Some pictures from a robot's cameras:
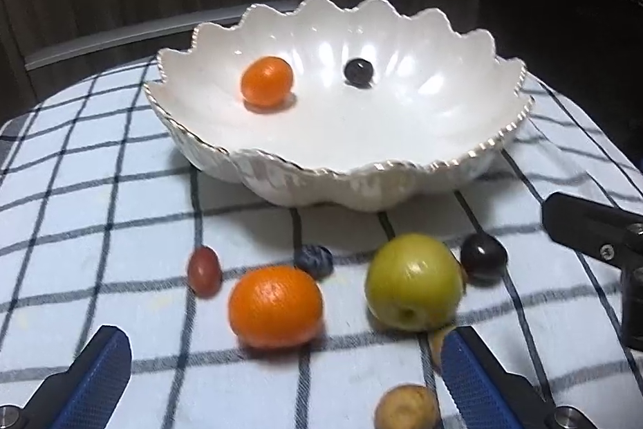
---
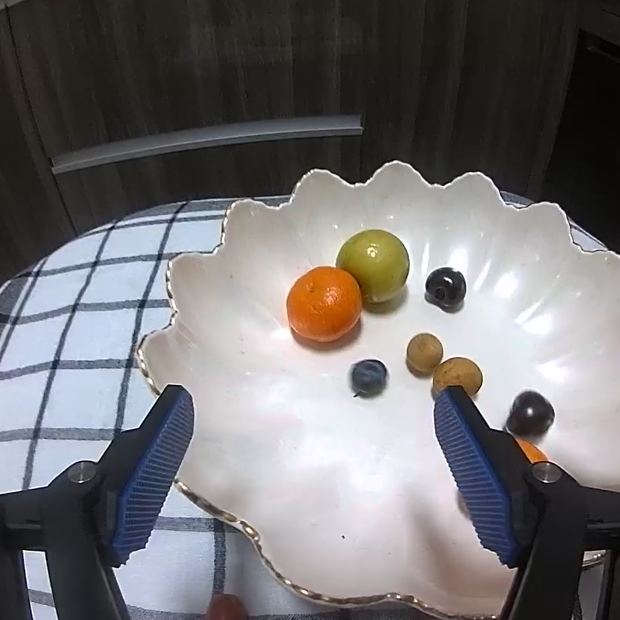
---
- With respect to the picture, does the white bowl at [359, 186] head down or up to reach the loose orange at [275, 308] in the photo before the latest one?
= down
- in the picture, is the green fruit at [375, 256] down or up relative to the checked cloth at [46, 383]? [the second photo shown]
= up
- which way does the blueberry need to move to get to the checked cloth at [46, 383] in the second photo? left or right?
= left
